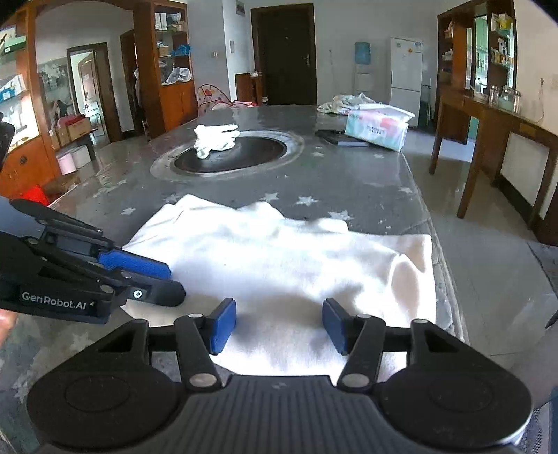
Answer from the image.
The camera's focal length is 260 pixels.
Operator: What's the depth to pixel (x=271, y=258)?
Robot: 0.205 m
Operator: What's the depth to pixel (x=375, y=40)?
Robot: 2.909 m
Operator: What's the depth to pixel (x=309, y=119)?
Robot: 0.705 m
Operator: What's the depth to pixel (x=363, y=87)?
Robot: 3.446 m
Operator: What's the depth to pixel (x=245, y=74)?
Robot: 3.380 m
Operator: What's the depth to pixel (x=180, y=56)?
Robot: 2.875 m
